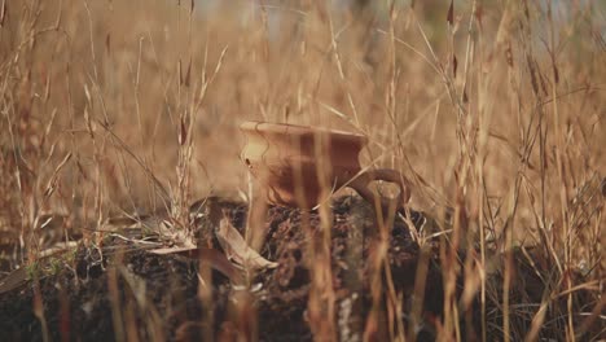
**Question:** In the real world, how long is the pot rim?
A: 9.1 cm
B: 18.5 cm
**Answer:** A

**Question:** Check the length of the orange-brown pottery.
A: 25.1 cm
B: 51.8 cm
C: 12.2 cm
D: 107.0 cm
**Answer:** C

**Question:** Using depth, how far is the dried leaf at 209,258 from the orange-brown pottery at 308,163?
A: 9.8 cm
B: 6.5 cm
C: 4.3 cm
D: 2.9 cm
**Answer:** A

